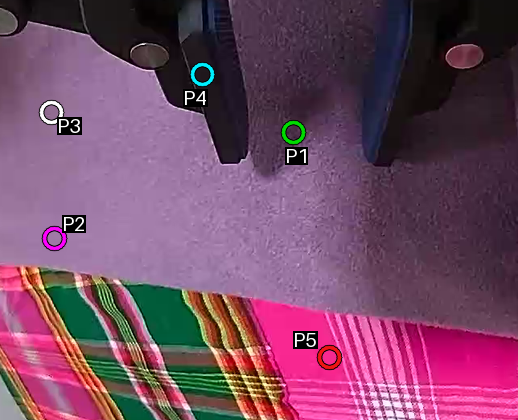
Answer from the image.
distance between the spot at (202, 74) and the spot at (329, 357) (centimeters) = 12.0
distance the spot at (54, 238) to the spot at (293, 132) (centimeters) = 13.4
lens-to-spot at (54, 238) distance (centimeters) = 21.3
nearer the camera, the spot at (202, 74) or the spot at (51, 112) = spot at (202, 74)
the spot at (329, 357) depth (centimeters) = 17.3
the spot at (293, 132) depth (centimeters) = 13.3
